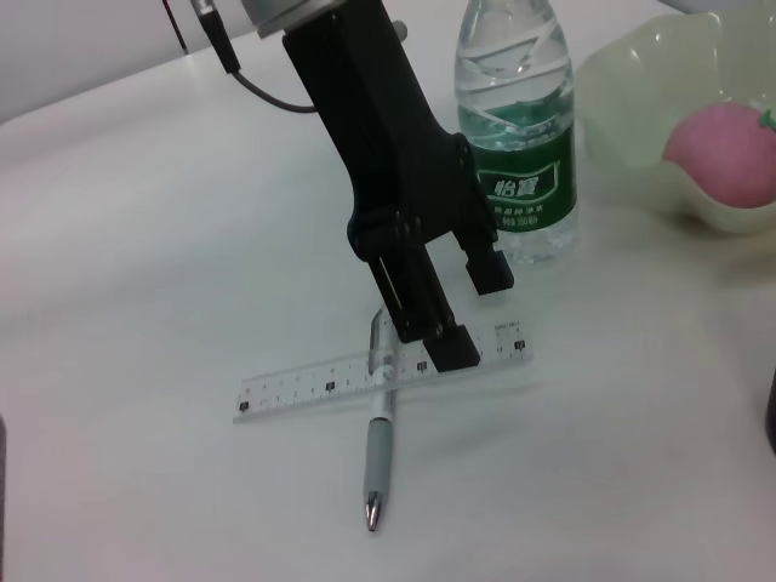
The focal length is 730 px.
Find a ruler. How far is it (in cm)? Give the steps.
Position in the image: (341, 378)
Edges: (237, 401), (526, 340)
Size in the image = sqrt((526 - 237)^2 + (401 - 340)^2) = 295 px
True size: about 15.7 cm
Depth = focal length * true size / size in the image = 730 * 15.7 / 295 = 38.9 cm
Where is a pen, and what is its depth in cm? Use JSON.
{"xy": [383, 340], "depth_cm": 39.4}
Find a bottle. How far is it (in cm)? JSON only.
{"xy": [513, 63], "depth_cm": 34.8}
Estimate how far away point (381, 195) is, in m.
0.280
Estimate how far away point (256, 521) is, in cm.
33.8
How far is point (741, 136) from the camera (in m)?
0.383
